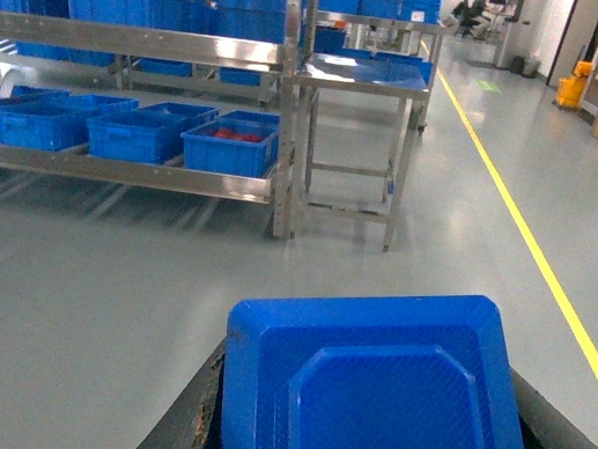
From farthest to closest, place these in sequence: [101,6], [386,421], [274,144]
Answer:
[274,144] → [101,6] → [386,421]

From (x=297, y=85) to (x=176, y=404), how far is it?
1.954m

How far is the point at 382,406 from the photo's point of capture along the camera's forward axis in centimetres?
6.6

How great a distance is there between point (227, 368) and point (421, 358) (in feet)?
0.103

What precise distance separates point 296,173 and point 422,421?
208.8cm

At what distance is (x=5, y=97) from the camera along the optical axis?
7.703 feet

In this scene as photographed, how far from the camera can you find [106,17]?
72.38 inches

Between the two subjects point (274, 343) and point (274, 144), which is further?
point (274, 144)

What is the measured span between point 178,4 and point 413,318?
226.9cm

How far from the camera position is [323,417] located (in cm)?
6.5

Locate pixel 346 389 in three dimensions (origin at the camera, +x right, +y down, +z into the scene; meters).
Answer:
(0.007, 0.024, 0.066)

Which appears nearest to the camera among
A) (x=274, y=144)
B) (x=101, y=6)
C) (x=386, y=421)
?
(x=386, y=421)

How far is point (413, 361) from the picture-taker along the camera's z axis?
6.7 centimetres

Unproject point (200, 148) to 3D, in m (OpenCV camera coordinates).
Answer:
(-0.411, -0.316, 1.993)

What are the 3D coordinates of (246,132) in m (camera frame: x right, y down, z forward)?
(-0.263, -0.463, 2.401)

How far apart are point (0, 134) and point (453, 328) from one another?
242.5 centimetres

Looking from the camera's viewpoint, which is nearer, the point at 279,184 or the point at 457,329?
the point at 457,329

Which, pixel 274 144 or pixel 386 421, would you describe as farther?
pixel 274 144

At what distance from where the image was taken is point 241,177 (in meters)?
2.000

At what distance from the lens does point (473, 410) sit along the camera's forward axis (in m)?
0.065

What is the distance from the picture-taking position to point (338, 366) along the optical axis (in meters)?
0.067

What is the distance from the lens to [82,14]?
184.8cm
